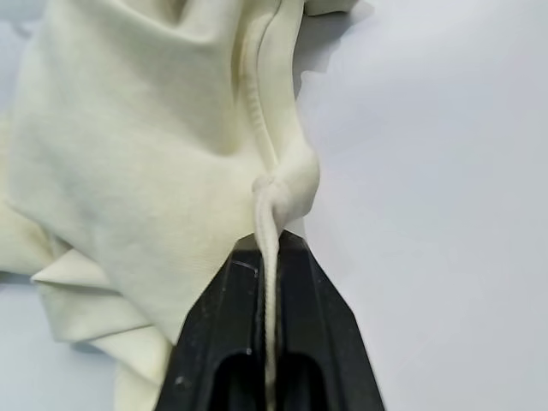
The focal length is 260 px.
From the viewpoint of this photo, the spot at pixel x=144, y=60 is 10 cm away.
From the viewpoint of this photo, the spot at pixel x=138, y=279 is 9 cm away.
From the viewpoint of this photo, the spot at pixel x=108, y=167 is 9 cm away.
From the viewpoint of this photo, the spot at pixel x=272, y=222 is 8 cm away.
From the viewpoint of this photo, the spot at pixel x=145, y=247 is 9 cm away.
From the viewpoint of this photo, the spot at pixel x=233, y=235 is 9 cm away.
